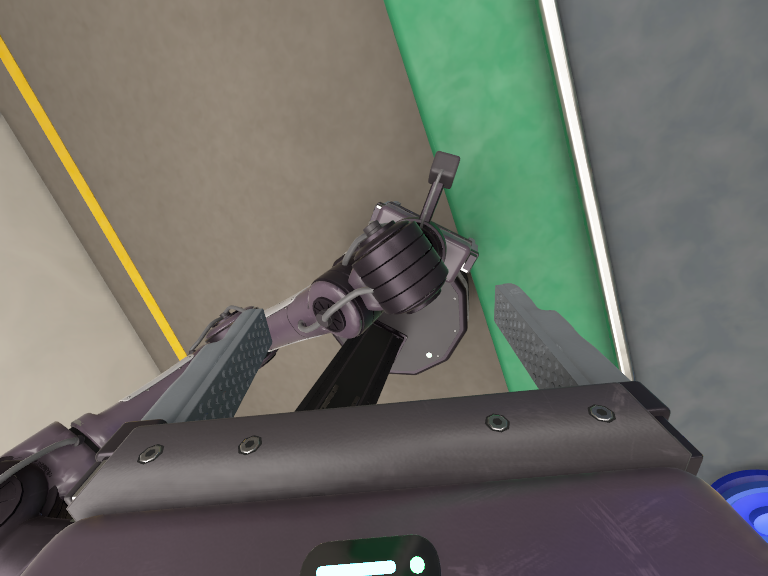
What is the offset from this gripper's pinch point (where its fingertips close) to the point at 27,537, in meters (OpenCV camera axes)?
(-0.305, 0.202, 0.123)

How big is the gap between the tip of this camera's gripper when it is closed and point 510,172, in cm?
37.0

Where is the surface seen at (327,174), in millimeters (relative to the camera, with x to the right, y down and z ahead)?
(-222, -445, 1306)

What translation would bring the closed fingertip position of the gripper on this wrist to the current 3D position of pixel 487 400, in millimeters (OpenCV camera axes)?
(24, 12, -91)

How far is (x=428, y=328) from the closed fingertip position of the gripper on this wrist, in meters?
0.991

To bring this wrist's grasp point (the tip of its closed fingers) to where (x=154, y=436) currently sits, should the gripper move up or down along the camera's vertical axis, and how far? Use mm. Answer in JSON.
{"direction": "down", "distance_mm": 20}

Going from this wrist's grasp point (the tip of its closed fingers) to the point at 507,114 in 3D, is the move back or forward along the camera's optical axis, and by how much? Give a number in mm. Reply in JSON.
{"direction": "forward", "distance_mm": 261}

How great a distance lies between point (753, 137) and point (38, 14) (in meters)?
2.317

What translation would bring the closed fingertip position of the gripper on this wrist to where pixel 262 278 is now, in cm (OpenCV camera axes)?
(-56.5, -5.7, 139.0)

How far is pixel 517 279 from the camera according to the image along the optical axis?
0.492 meters

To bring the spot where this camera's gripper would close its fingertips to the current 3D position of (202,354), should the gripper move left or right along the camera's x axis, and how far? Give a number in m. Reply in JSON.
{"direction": "left", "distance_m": 0.067}

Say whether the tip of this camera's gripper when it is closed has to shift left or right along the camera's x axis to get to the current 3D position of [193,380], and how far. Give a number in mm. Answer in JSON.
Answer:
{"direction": "left", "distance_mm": 62}

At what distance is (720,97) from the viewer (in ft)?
1.189

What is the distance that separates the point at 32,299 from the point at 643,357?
7.388 ft

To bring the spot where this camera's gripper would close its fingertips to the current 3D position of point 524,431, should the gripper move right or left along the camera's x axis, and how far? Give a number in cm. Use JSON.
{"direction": "right", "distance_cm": 2.9}

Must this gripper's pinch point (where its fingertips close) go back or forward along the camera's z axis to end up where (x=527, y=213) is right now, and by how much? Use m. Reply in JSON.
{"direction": "forward", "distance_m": 0.294}

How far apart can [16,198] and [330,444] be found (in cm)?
233.9

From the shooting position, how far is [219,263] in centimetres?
158.6

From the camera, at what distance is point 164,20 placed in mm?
1262

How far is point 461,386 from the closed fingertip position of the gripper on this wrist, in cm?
142.8
